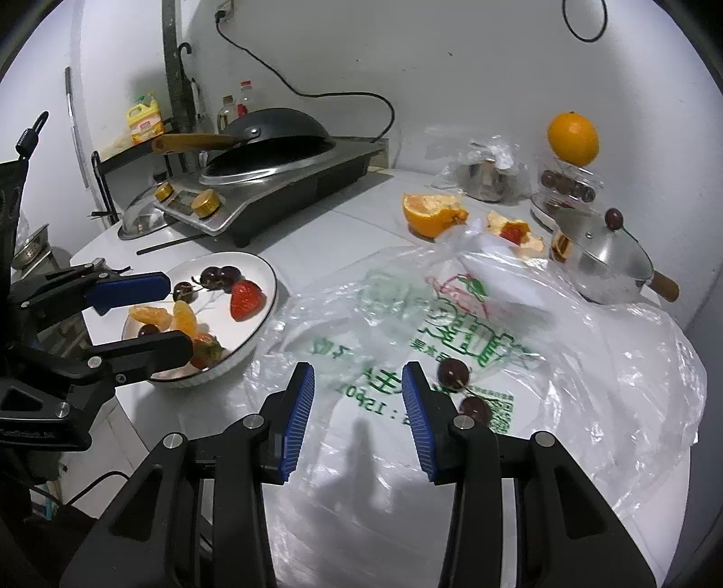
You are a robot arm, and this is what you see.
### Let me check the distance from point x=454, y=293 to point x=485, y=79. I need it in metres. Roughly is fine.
0.50

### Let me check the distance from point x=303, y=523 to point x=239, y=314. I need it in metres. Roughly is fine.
0.19

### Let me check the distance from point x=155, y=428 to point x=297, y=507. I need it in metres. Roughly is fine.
0.14

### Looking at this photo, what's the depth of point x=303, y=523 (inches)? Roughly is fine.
5

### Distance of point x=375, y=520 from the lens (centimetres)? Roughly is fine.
13

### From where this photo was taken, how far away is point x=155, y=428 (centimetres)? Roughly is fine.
17

